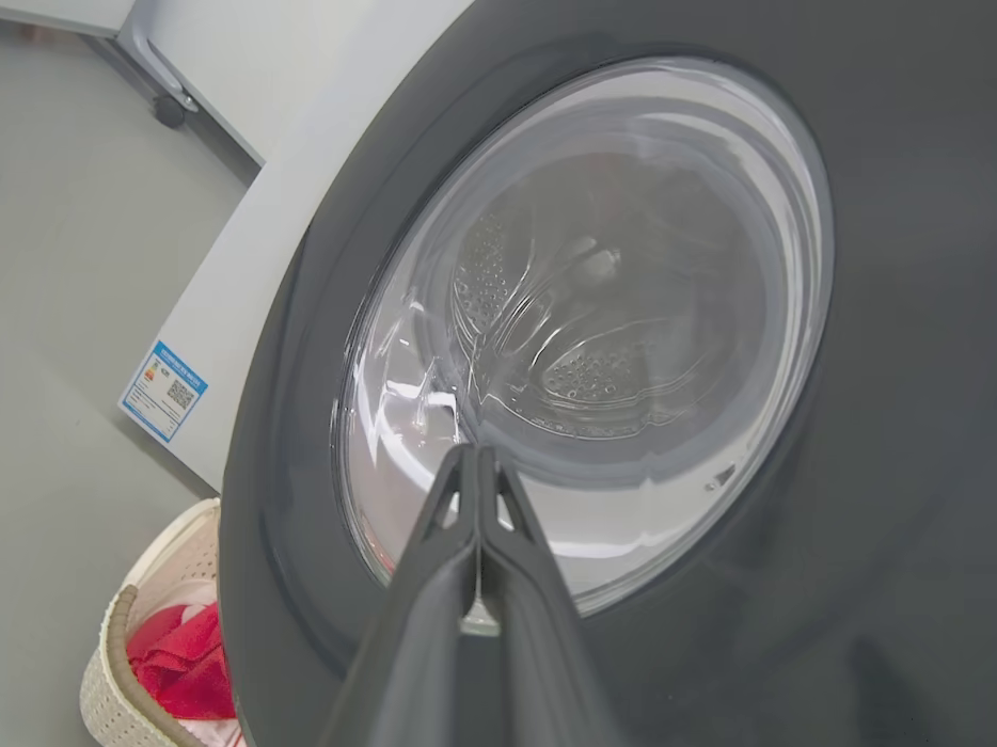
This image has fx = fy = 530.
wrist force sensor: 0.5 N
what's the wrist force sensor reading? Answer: the wrist force sensor reads 0.5 N.
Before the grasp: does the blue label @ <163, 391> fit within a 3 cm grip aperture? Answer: No.
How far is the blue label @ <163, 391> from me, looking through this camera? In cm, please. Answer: About 51.7 cm.
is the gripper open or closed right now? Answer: closed, fingertips together
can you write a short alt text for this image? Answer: a dark gripper in front of the round glass door of a washing machine, with a laundry basket off to the side.
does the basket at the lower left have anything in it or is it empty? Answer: it's not empty, there's some red and pinkish fabric inside.
